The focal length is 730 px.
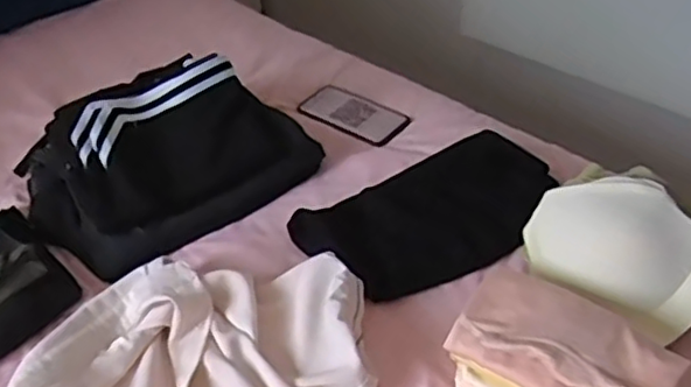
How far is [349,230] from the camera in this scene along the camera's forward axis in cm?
82.6

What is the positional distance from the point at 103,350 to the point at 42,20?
867 millimetres

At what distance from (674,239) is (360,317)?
0.32 m

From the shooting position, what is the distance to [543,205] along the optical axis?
2.461ft

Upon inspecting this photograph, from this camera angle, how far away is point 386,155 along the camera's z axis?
3.167 feet

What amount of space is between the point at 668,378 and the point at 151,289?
0.49 m

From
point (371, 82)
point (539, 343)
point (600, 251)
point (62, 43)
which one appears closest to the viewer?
point (539, 343)

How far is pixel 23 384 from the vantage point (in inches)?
25.63

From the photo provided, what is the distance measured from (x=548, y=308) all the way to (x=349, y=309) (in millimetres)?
189

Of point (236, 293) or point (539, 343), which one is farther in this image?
point (236, 293)

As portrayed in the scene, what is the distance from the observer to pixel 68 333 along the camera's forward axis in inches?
28.18

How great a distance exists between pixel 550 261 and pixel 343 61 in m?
0.57

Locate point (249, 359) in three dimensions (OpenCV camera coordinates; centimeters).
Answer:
(-9.2, 16.0, 69.6)

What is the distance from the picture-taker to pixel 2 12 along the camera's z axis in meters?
1.33

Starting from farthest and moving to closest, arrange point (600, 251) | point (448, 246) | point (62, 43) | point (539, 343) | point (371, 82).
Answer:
point (62, 43)
point (371, 82)
point (448, 246)
point (600, 251)
point (539, 343)

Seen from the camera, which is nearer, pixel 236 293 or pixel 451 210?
pixel 236 293

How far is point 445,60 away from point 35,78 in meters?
0.93

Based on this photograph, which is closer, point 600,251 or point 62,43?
point 600,251

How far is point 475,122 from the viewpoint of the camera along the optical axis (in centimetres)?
100.2

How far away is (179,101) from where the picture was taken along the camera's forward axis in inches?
35.36

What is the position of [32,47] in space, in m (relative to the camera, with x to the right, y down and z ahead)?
(-0.558, -0.261, 1.292)

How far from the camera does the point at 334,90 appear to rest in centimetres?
110.7

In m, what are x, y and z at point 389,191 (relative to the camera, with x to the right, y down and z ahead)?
(0.052, -0.002, 0.856)
